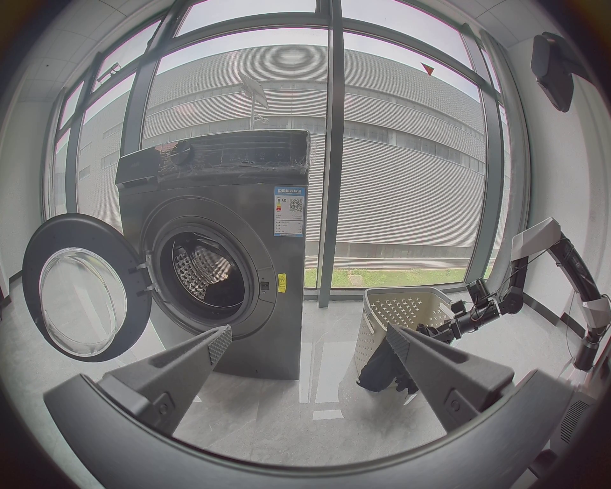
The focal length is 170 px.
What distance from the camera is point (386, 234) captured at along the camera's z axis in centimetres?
105.9

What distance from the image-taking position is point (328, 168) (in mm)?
822

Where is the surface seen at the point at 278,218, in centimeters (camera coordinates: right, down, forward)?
(-5.8, -5.7, 35.9)

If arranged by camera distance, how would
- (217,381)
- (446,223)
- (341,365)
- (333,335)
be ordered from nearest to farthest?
(217,381) < (341,365) < (333,335) < (446,223)

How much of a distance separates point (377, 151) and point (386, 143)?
8.5 centimetres

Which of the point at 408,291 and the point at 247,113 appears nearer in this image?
the point at 408,291

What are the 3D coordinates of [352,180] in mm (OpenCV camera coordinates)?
(291, -386, 949)

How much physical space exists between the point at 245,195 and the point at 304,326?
0.79 metres

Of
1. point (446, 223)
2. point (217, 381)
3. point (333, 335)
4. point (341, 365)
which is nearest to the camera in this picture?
point (217, 381)

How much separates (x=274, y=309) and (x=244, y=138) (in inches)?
16.92

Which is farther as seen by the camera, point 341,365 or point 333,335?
point 333,335

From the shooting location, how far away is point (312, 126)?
850 millimetres

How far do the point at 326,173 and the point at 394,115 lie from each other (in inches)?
24.78

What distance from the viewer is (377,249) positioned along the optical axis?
1099 millimetres

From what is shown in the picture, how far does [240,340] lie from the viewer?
46.6cm

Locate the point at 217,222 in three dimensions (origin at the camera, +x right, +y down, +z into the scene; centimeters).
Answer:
(-20.9, -5.1, 36.6)

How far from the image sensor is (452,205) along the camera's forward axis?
1007mm

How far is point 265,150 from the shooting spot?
31.3cm

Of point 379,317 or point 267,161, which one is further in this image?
point 379,317

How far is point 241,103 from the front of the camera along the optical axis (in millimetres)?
790

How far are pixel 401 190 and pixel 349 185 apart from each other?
0.36m

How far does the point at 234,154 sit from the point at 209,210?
0.464ft

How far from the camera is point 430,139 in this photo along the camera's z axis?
0.86m
